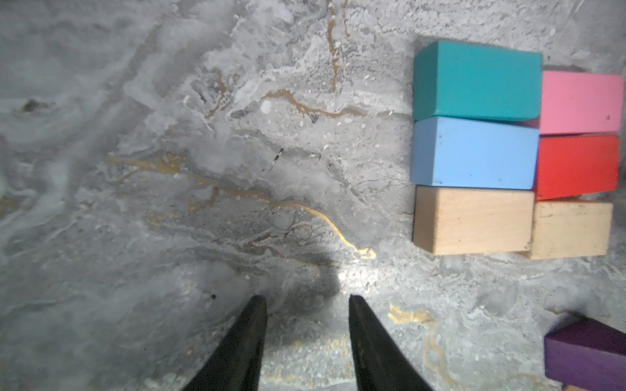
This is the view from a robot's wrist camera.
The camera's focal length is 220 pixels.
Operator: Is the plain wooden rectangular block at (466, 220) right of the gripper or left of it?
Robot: right
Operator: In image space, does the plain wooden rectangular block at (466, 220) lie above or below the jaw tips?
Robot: above
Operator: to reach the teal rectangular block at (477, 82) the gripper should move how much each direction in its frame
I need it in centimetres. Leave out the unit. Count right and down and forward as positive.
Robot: [7.5, -8.2, 4.3]
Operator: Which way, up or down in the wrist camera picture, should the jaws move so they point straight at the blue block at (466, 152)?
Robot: up
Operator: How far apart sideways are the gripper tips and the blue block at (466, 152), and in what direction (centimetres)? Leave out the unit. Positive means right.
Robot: 7.1
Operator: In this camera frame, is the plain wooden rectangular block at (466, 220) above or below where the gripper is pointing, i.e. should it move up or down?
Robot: up
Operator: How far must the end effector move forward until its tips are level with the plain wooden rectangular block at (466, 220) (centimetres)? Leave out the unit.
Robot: 2.1
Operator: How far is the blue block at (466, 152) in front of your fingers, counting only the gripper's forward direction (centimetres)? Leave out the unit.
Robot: 3.1
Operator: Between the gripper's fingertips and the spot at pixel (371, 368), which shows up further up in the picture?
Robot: the gripper's fingertips
